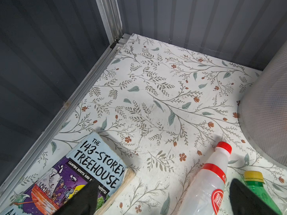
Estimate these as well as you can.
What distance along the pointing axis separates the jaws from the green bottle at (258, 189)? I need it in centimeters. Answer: Around 8.7 cm forward.
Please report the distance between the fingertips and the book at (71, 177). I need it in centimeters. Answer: 23.2 cm, roughly.
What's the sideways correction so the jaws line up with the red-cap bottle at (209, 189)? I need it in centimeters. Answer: Roughly 7.9 cm to the right for the red-cap bottle at (209, 189).
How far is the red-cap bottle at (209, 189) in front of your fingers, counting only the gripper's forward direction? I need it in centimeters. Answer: 8.1 cm ahead.
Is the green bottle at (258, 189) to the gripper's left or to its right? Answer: Right for the green bottle at (258, 189).
